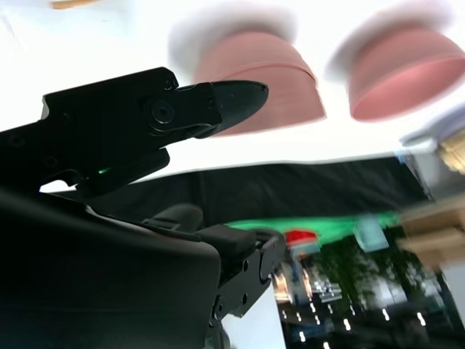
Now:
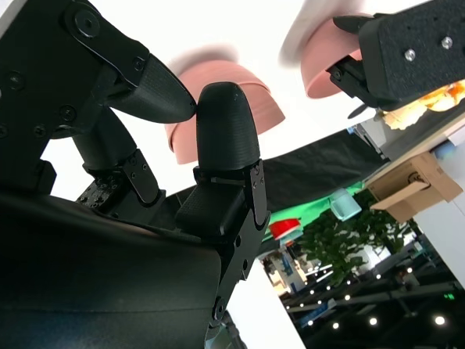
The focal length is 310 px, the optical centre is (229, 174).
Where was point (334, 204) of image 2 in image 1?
[359, 231]
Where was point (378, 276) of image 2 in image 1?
[387, 318]
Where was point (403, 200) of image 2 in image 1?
[438, 250]
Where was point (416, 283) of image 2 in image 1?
[425, 338]
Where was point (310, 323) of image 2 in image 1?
[303, 340]
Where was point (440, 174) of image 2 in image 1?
out of view
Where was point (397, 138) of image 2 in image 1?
[452, 183]
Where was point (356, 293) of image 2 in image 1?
[358, 323]
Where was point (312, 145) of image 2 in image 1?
[354, 163]
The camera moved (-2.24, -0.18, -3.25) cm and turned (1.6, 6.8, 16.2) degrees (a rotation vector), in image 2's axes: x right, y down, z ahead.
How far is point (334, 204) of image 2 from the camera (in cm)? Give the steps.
In image 1: (359, 231)
Lens distortion: small
With the camera's turn undone = (359, 231) rotated by (-1.6, -6.8, -16.2) degrees = (330, 205)
Disparity in x = 330 - 334 = -4 px, too small to triangulate
Depth ~ 100.7 cm
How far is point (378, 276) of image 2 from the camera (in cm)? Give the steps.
In image 1: (387, 318)
Lens distortion: small
With the camera's turn undone = (387, 318) rotated by (-1.6, -6.8, -16.2) degrees = (378, 277)
Disparity in y = 277 - 276 = 1 px, too small to triangulate
Depth ~ 459.5 cm
